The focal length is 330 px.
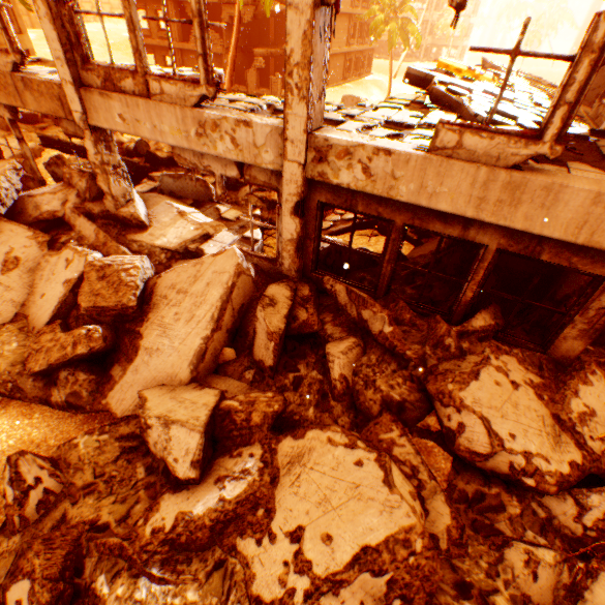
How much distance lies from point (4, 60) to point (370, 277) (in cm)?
911

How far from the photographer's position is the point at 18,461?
4.32m

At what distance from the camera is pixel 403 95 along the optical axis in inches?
322

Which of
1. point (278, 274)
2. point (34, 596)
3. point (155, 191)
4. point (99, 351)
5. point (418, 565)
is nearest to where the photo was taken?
point (418, 565)

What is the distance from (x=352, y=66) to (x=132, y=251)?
4213cm

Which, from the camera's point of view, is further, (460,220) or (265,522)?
(460,220)

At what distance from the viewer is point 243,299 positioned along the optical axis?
6151mm

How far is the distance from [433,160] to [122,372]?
6.02 m

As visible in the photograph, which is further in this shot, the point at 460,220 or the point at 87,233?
the point at 87,233

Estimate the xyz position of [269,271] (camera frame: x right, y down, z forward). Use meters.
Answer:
(-0.72, -0.67, 7.17)

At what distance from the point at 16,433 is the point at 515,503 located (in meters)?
7.46

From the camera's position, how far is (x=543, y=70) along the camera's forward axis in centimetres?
5326

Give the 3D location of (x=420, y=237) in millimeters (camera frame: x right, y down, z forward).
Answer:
(3152, -1742, 8899)

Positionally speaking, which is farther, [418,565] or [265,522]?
[265,522]

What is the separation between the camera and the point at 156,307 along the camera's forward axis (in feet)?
20.1

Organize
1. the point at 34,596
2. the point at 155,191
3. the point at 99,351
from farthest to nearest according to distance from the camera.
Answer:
the point at 155,191
the point at 99,351
the point at 34,596

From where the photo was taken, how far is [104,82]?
6288 mm

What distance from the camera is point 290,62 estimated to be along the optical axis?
447 cm

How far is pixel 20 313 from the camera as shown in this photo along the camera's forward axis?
6.87 meters

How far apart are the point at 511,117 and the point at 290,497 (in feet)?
27.2

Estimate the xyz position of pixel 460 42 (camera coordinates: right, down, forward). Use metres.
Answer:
(26.31, -43.22, 55.62)

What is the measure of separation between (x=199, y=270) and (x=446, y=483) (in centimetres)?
514

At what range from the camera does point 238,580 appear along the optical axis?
3153mm
